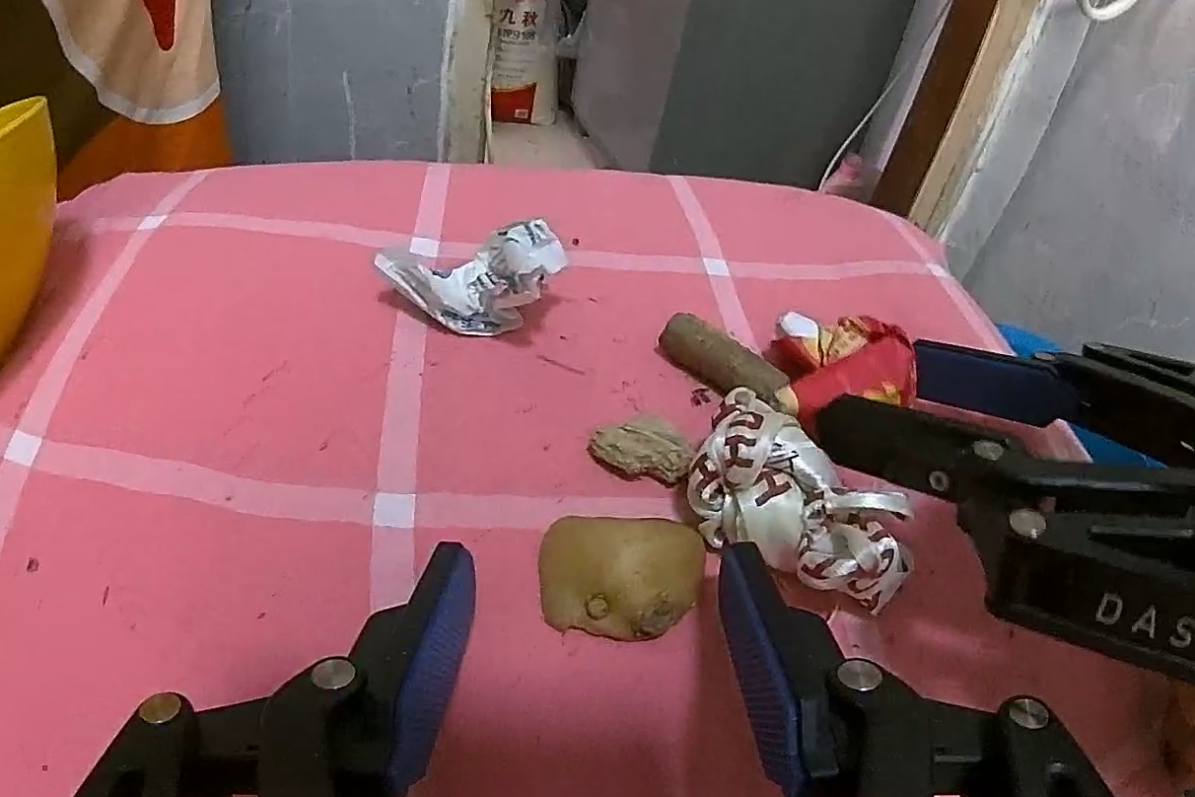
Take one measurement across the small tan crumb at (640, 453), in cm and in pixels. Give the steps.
Real size ≈ 1.6 cm
Opposite edges: (636, 478), (648, 415)
Apparent size = √((648 − 636)² + (478 − 415)²) = 64 px
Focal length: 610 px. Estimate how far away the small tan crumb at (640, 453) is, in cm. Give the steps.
Distance = focal length × real size ÷ apparent size = 610 × 1.6 ÷ 64 = 15.2 cm
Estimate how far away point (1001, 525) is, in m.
0.089
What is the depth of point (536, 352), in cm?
17.4
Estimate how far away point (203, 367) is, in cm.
14.0
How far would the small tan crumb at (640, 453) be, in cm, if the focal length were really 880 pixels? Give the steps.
Distance = focal length × real size ÷ apparent size = 880 × 1.6 ÷ 64 = 22.0 cm
